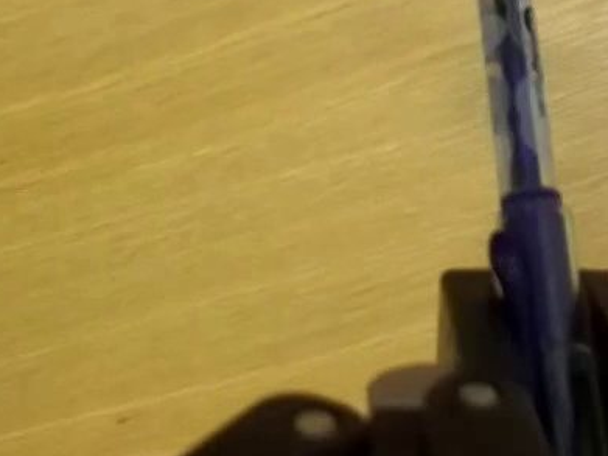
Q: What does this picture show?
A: A blurry close view of a light wood-grain surface, with a pen with a dark blue or purple cap on the right and dark gripper parts along the bottom edge.
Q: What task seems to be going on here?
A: The gripper seems to be picking up or moving a pen.
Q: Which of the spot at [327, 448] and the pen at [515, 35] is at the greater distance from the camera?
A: The pen at [515, 35]
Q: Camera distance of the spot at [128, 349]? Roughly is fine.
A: 433 millimeters
